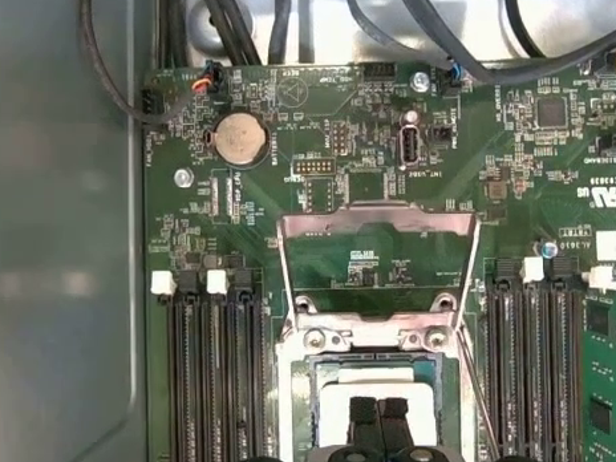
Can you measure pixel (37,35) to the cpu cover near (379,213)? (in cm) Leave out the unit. 12.5
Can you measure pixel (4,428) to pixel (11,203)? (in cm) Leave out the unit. 5.6
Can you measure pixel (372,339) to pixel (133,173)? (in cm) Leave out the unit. 11.2
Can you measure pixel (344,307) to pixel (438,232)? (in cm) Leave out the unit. 4.7
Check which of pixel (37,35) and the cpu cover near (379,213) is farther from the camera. cpu cover near (379,213)
